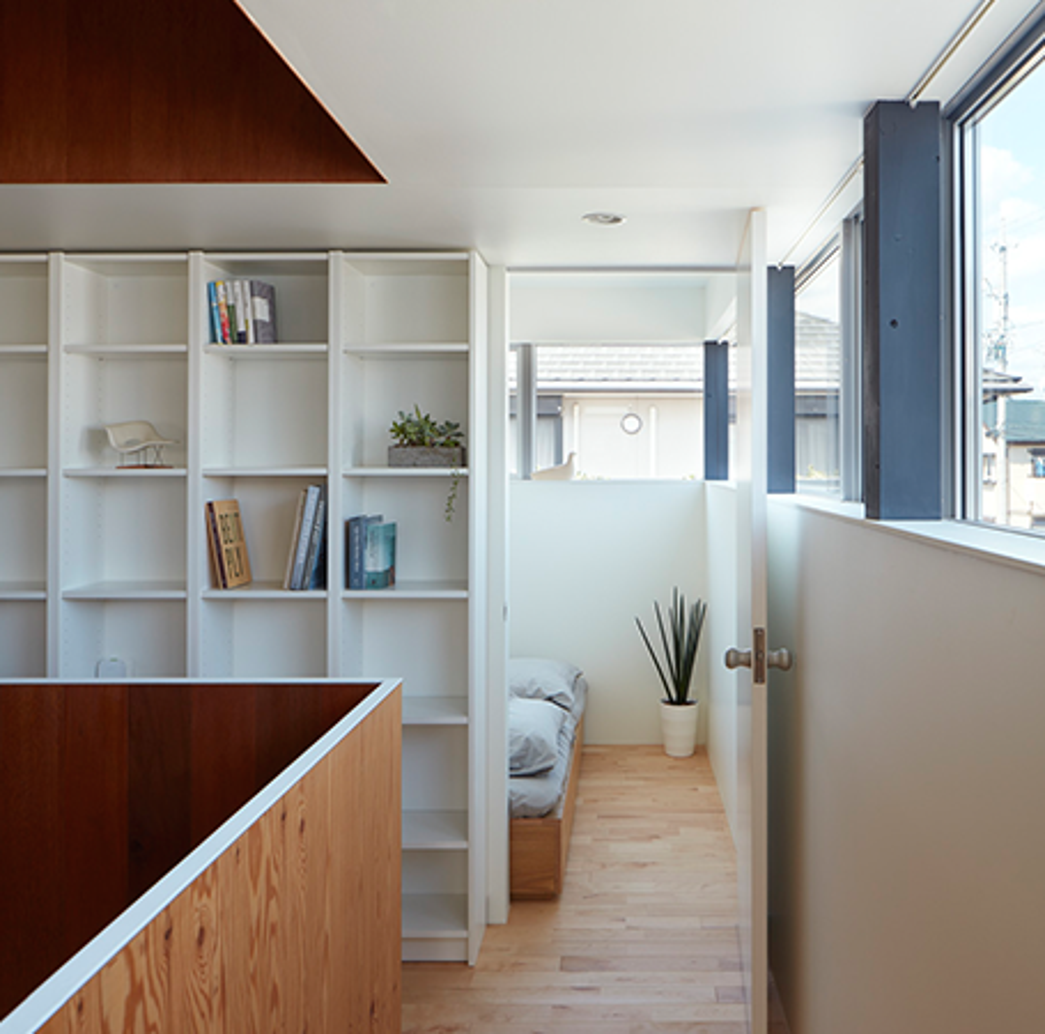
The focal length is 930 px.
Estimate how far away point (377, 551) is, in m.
2.96
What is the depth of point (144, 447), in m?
3.00
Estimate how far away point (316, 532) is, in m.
2.94
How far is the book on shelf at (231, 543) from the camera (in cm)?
299.8
